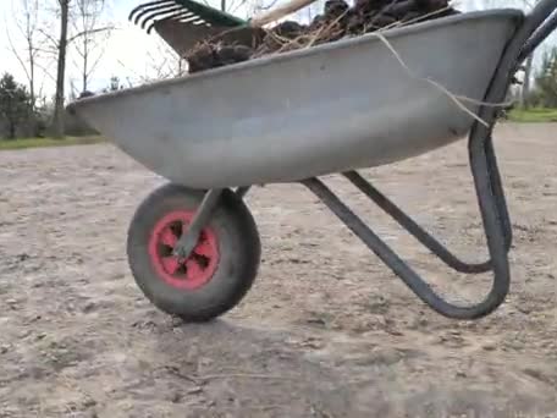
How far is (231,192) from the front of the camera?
2.01 metres

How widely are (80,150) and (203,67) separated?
8604 millimetres

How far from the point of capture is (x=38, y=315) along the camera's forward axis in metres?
2.16

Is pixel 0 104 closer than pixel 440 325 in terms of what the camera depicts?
No

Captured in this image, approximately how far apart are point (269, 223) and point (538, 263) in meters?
1.37

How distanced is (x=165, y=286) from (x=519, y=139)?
8.63 m

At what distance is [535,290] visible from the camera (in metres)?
2.48

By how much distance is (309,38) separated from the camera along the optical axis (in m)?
1.69

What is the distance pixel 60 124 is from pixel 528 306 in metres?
15.1

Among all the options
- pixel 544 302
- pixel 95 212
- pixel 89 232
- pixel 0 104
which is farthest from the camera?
pixel 0 104

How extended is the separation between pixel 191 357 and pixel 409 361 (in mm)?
554

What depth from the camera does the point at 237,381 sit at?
1679 millimetres

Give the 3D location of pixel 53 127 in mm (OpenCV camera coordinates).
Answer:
(-5461, -1969, 17119)

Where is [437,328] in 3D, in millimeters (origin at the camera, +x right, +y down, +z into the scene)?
(461, 345, 2089)

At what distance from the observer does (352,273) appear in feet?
8.81

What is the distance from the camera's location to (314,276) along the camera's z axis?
2648 mm

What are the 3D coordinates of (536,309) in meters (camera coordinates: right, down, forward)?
(0.81, 0.32, 2.27)

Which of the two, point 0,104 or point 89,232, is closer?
point 89,232

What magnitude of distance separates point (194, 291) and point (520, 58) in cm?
105

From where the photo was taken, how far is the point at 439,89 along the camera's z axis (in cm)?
146

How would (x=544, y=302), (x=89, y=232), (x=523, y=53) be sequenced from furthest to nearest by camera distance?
1. (x=89, y=232)
2. (x=544, y=302)
3. (x=523, y=53)

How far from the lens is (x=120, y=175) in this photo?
20.6ft

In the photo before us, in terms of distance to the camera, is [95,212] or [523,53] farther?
[95,212]
